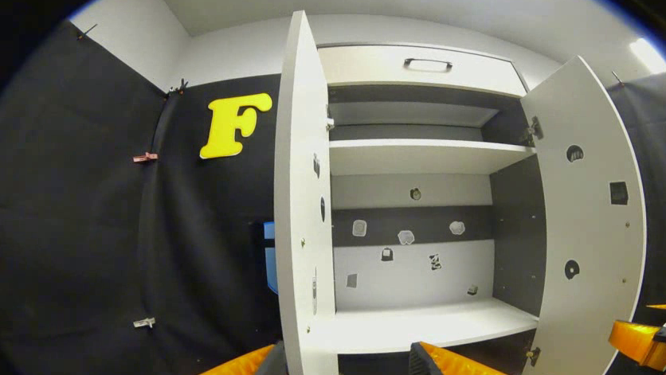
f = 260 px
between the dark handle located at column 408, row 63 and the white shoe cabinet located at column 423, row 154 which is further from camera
The white shoe cabinet.

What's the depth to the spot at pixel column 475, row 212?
Roughly 67.9 centimeters.

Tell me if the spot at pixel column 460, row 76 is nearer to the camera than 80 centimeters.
Yes.

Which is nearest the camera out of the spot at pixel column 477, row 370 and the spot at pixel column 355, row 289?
The spot at pixel column 477, row 370.

